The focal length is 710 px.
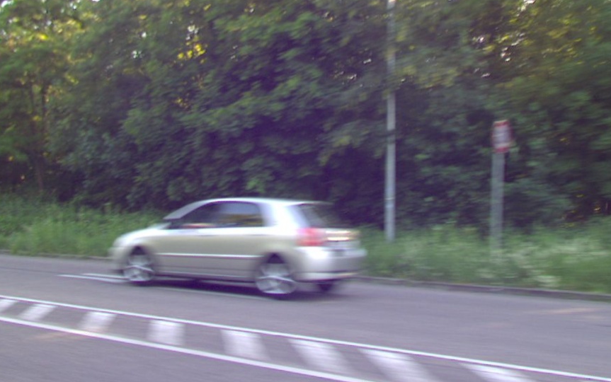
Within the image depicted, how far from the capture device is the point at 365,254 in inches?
370

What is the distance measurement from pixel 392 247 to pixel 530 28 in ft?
50.4

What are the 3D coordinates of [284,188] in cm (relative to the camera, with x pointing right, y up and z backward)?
(-65, 8, -2154)

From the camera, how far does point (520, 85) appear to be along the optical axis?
1855 cm

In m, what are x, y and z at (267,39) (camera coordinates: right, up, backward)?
(-1.10, 4.28, -20.40)

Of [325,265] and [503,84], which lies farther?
[503,84]

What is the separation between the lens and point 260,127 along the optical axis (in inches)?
862

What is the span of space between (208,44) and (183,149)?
830 centimetres

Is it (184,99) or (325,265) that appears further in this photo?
(184,99)

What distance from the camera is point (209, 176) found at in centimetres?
2280

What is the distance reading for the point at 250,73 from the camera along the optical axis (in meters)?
21.5

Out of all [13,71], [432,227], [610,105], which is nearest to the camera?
[432,227]

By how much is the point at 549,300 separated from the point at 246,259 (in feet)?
16.1

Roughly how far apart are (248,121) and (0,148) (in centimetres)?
1333

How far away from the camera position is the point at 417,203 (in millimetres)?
20033

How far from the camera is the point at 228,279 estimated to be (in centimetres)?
1040

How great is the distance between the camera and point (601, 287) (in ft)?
39.5

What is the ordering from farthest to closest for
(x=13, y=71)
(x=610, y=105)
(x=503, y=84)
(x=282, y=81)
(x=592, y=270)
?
(x=13, y=71), (x=282, y=81), (x=503, y=84), (x=610, y=105), (x=592, y=270)

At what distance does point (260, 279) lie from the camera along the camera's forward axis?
10.1 meters

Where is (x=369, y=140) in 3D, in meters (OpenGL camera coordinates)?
(1.69, 1.32, -19.02)

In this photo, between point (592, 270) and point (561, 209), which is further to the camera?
point (561, 209)

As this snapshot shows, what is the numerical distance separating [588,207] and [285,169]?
8937mm

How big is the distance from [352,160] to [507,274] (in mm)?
9644
